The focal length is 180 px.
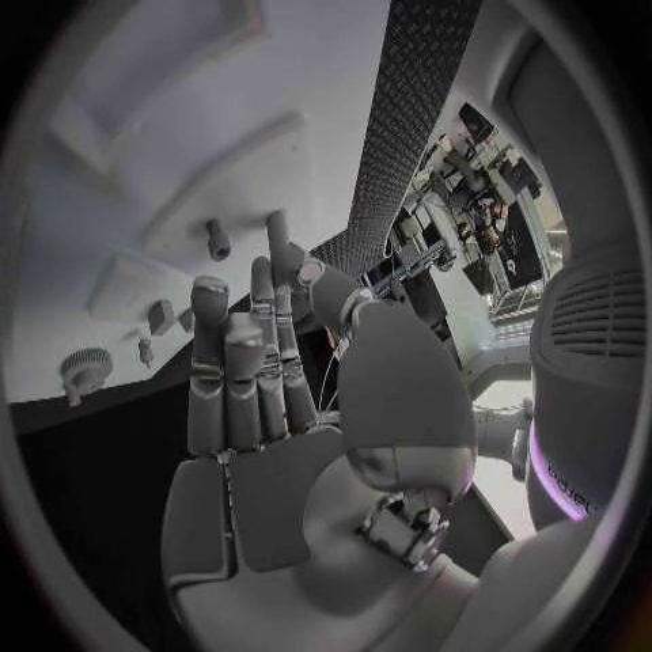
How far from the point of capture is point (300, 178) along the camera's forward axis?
4.55 inches

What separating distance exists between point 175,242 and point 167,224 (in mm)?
15

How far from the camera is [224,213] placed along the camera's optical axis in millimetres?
99

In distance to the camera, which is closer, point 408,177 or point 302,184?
point 302,184

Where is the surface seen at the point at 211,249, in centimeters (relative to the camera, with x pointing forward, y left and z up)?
(9.2, 6.5, 3.5)

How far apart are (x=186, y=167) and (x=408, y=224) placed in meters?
1.509

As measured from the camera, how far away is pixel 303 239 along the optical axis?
198 mm

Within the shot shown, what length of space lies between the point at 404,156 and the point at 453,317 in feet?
11.936

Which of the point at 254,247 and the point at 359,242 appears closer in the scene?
the point at 254,247

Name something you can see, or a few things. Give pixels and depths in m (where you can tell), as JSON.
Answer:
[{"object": "peg", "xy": [216, 238], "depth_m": 0.093}, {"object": "gear", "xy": [86, 367]}]

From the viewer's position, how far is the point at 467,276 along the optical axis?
2.405 meters

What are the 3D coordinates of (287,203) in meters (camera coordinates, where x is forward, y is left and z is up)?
(0.130, 0.026, 0.076)

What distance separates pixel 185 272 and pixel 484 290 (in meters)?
3.317

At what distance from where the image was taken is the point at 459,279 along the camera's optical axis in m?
2.610

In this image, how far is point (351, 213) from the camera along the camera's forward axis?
21.5 centimetres

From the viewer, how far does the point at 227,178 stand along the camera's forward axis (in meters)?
0.081

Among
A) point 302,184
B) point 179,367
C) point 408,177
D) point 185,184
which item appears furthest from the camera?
point 179,367

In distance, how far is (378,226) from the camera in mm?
304
